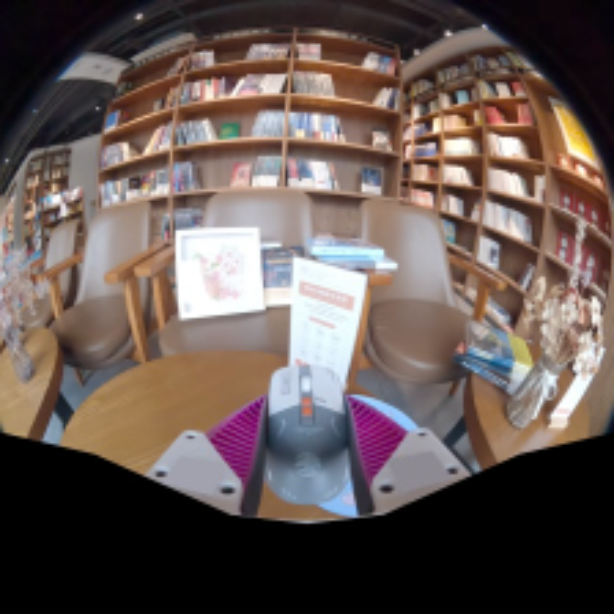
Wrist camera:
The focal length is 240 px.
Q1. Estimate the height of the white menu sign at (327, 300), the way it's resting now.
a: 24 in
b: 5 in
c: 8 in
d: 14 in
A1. c

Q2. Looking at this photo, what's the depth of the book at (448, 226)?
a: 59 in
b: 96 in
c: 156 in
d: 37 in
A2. b

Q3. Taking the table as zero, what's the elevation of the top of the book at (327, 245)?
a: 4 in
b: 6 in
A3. b

